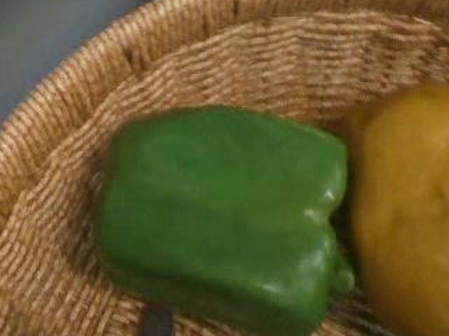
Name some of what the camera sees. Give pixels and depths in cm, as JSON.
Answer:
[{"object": "yellow-brown potato", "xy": [435, 215], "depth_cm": 26.7}, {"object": "green pepper", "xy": [222, 215], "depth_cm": 25.4}]

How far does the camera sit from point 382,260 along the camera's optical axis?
267mm

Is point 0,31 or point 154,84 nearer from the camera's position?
point 154,84

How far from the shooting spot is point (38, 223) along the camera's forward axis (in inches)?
11.27

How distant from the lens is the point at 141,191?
0.26 metres

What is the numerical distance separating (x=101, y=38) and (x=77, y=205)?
2.54 inches

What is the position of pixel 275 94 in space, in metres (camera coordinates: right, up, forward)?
(0.020, 0.029, 0.331)

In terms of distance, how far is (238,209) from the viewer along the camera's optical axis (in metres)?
0.25

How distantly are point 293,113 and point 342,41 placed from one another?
37mm

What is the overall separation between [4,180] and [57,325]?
65mm

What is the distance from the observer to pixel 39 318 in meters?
0.29

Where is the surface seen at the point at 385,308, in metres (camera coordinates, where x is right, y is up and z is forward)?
(0.052, -0.045, 0.273)

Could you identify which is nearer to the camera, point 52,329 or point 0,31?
point 52,329

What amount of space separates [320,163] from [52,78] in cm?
8.8

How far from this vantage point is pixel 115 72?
0.28 m

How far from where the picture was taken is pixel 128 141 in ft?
0.88

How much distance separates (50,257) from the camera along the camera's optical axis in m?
0.30

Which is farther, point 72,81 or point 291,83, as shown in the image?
point 291,83
